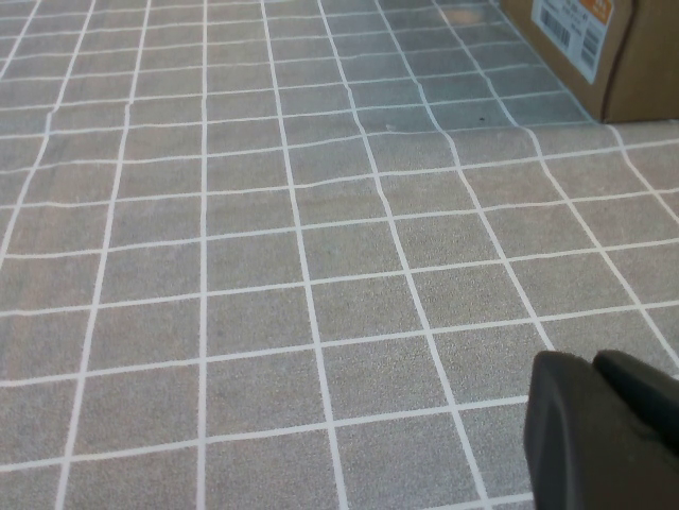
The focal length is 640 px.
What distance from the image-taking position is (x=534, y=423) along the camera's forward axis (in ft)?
0.351

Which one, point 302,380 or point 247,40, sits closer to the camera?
point 302,380

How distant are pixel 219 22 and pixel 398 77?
167 mm

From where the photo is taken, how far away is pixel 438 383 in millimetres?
260

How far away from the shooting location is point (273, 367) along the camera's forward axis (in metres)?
0.267

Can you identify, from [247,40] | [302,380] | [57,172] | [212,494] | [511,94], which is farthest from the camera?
[247,40]

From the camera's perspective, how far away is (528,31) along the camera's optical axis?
0.483 meters

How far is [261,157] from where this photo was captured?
0.379m

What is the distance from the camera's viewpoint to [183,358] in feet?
0.887

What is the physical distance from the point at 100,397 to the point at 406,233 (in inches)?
6.41

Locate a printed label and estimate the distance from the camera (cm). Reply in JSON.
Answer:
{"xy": [574, 27], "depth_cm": 41.6}

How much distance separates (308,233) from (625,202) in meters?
0.168

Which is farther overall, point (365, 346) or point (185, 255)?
point (185, 255)

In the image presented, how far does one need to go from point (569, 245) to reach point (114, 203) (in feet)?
0.780

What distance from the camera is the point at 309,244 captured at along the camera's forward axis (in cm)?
32.2

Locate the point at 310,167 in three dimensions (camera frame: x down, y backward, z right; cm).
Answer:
(-5.9, -37.1, -1.5)

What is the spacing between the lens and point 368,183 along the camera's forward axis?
35.9 cm

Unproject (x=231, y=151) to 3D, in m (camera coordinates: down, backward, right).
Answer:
(-0.070, -0.385, -0.062)
